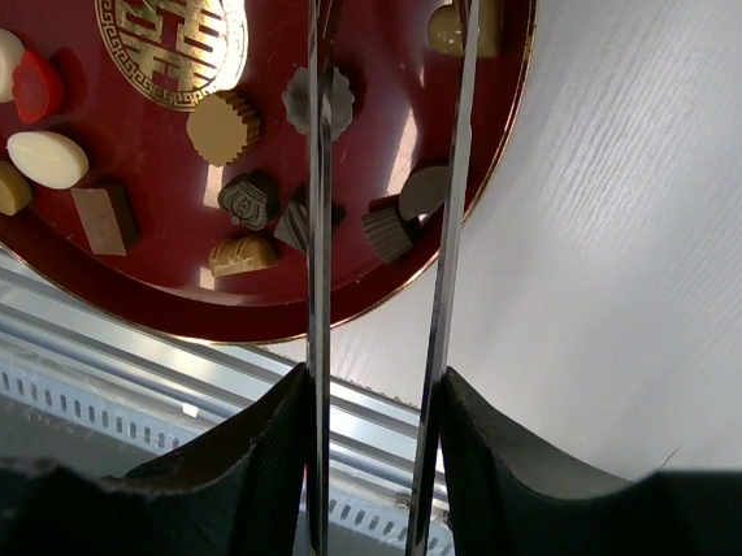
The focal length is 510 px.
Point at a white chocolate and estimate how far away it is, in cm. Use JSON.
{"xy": [46, 156], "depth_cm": 24.2}
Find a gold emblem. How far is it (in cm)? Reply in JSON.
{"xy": [178, 48], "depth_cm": 22.0}
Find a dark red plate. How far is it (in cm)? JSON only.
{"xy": [161, 289], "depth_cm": 29.0}
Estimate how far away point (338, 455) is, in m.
0.34
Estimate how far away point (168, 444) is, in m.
0.36
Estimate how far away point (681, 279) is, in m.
0.23
